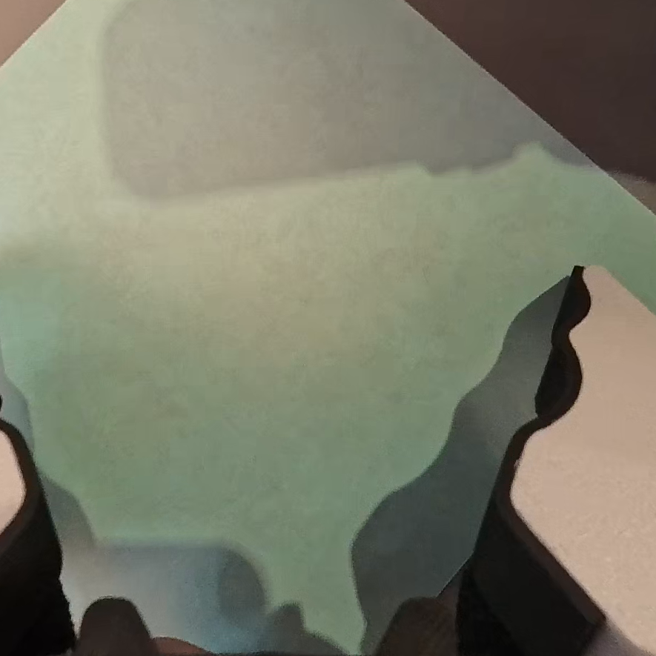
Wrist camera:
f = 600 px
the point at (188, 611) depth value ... 13.0 cm
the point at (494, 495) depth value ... 7.5 cm
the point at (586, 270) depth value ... 11.8 cm
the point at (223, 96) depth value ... 13.5 cm
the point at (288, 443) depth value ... 13.4 cm
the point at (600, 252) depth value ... 14.3 cm
